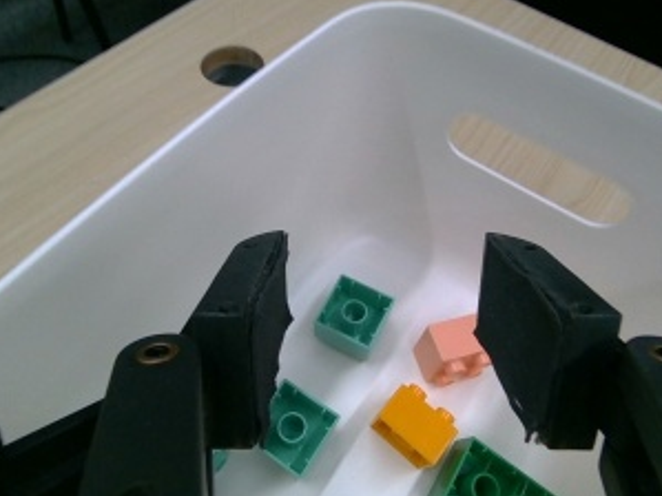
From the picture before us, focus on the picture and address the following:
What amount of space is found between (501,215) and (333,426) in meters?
0.129

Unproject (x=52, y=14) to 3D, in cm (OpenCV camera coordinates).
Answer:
(-79.3, -66.6, 138.3)

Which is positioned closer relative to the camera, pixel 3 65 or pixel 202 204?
pixel 202 204

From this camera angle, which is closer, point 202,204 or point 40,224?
point 202,204

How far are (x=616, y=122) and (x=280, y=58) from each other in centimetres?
12.4

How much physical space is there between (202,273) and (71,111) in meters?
0.232

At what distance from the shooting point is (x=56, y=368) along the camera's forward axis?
5.62 inches

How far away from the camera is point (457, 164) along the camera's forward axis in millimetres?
231

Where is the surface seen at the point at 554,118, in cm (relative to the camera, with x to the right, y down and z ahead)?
(8.8, -5.1, 18.6)

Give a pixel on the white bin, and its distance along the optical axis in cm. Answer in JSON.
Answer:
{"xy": [539, 116], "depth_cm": 18.9}

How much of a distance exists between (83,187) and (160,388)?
29.1cm

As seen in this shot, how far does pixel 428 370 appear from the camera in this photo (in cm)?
24.3

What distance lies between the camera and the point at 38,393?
0.141m

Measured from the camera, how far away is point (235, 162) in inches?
6.71

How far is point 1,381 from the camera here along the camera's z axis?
0.126 meters

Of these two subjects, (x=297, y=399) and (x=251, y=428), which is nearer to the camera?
(x=251, y=428)

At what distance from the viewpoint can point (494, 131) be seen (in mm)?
360

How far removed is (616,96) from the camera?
0.547 ft
